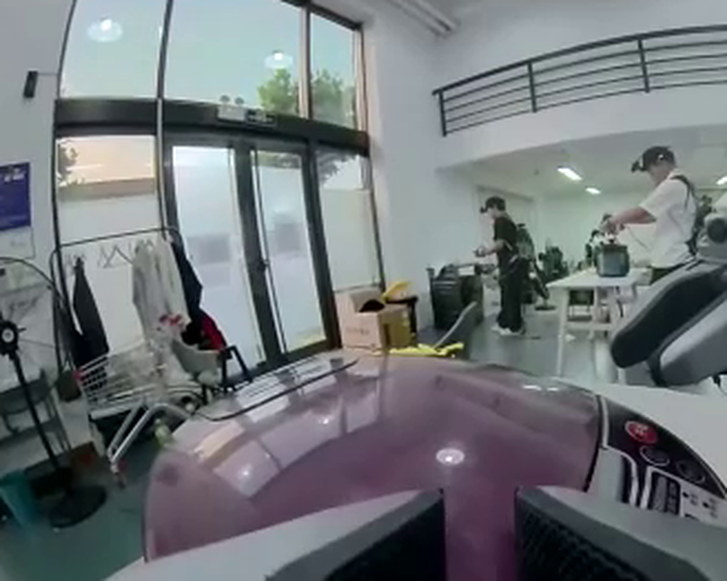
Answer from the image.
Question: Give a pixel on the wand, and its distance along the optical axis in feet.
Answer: I can't find the wand in this picture.

Question: closer one? the railed mezzanine at pixel (666, 60) / the spot at pixel (659, 249)
Answer: The spot at pixel (659, 249).

